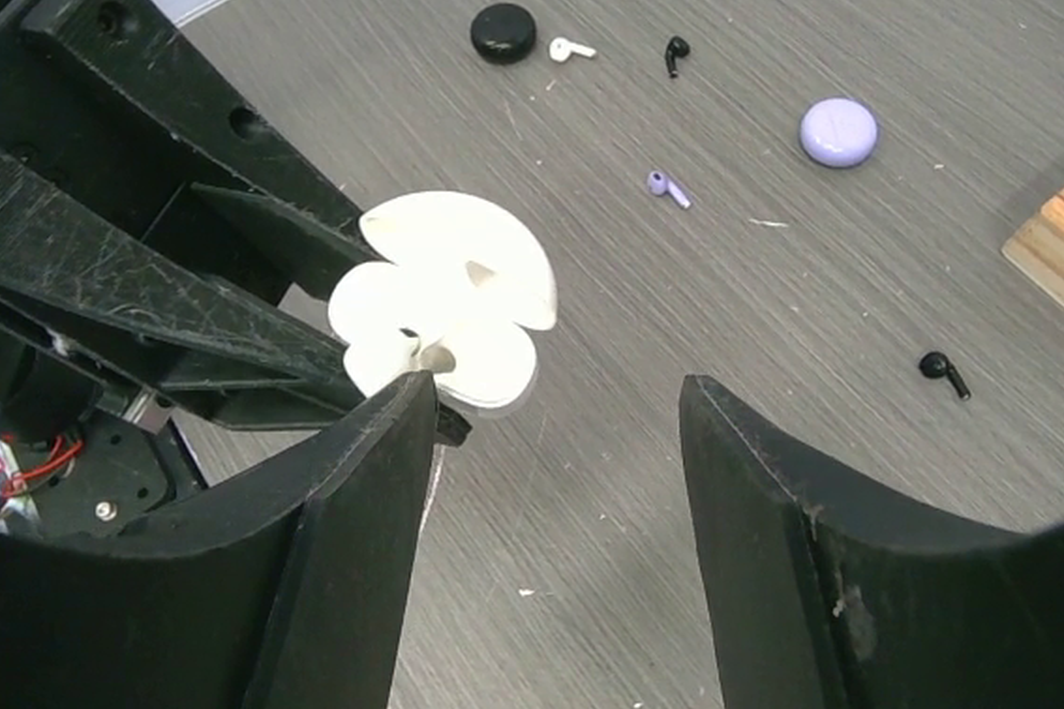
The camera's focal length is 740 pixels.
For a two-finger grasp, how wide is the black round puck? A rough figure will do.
roughly 2 in
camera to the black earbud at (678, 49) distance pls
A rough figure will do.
roughly 21 in
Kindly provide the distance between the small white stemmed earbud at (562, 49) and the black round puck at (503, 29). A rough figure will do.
roughly 2 in
